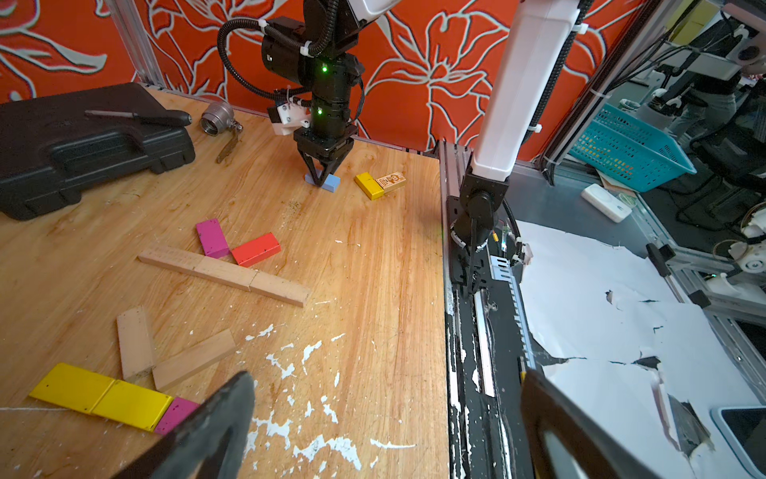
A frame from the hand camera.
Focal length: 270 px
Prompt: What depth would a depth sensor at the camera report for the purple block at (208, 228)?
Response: 39.9 centimetres

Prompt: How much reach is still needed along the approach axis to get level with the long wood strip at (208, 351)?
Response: 14.9 centimetres

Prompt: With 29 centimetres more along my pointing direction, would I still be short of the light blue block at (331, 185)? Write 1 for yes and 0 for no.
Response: 1

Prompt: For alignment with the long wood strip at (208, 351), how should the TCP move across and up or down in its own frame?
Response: 20.1 centimetres to the left, 16.1 centimetres down

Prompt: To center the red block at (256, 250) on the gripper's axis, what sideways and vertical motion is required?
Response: 19.1 centimetres to the left, 11.2 centimetres down

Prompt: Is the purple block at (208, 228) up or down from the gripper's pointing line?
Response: down

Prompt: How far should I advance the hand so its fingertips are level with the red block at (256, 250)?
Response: 27.6 centimetres

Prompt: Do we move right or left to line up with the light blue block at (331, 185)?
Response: left

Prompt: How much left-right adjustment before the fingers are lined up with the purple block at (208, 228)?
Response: 26.6 centimetres to the left

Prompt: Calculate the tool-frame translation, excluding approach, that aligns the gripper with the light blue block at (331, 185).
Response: 10.6 centimetres to the left, 6.9 centimetres down

